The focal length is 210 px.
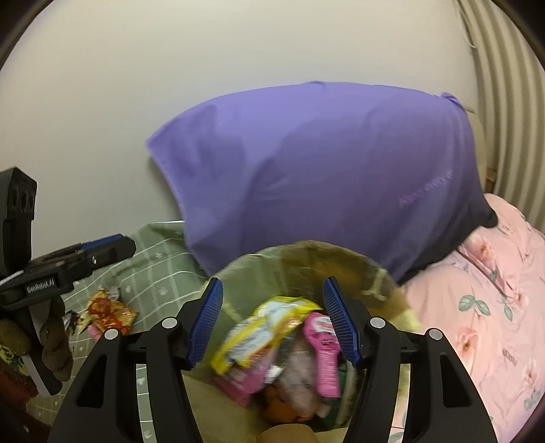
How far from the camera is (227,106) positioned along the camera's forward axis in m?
0.307

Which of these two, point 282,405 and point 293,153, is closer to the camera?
point 282,405

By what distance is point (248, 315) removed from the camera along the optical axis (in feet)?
0.804

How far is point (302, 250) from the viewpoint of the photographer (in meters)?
0.221

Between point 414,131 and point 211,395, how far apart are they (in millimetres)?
603

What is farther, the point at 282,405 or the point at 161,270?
the point at 161,270

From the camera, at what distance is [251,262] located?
0.761 feet

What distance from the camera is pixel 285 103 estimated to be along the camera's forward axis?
317 mm

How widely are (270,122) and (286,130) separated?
0.029 metres

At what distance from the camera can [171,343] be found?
6.3 cm

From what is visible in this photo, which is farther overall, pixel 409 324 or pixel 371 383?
pixel 409 324

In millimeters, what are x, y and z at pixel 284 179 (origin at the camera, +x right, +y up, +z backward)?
(17, 74, -308)

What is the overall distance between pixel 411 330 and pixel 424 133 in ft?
1.692

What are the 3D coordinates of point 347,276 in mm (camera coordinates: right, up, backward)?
(74, -48, -197)

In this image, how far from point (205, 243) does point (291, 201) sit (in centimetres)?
14.6

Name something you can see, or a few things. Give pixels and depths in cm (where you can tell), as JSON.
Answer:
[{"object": "yellow snack wrapper", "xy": [258, 334], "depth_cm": 18.4}, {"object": "pink heart-shaped wrapper", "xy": [323, 354], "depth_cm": 16.6}, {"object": "pink floral quilt", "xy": [494, 306]}, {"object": "purple pillow", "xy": [323, 170], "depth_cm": 32.3}]

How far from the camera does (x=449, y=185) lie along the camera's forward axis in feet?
1.444

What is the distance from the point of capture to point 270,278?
0.788 feet
